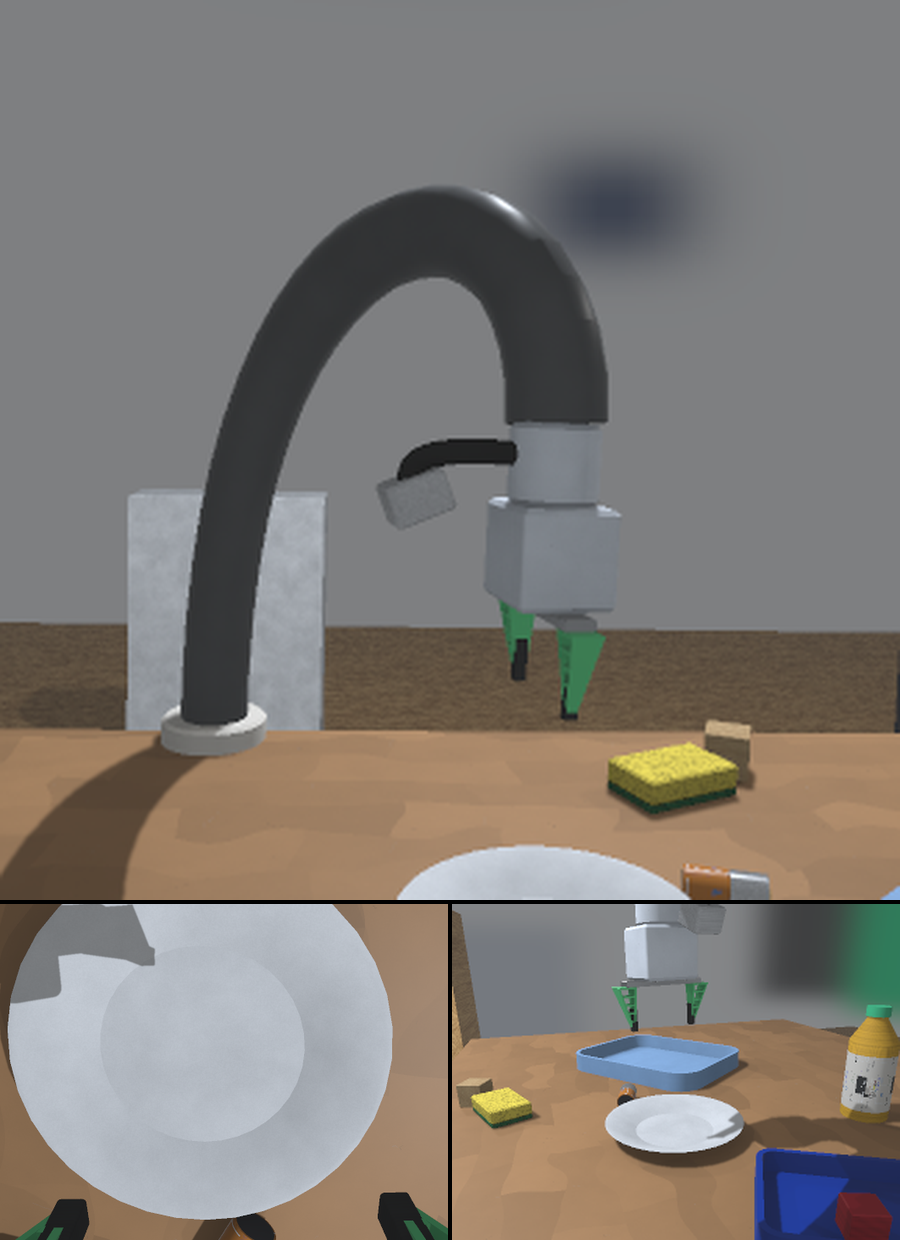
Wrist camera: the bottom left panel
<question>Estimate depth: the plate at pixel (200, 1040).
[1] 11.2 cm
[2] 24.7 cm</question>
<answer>[2] 24.7 cm</answer>
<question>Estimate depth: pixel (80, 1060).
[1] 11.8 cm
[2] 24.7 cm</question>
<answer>[2] 24.7 cm</answer>
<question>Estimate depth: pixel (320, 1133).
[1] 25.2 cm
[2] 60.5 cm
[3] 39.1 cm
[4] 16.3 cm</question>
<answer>[1] 25.2 cm</answer>
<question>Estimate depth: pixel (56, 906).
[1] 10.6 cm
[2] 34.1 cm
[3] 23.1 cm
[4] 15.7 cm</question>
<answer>[3] 23.1 cm</answer>
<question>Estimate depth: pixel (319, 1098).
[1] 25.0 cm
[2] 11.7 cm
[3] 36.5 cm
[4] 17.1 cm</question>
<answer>[1] 25.0 cm</answer>
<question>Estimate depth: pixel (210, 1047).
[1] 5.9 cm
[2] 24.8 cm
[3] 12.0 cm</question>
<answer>[2] 24.8 cm</answer>
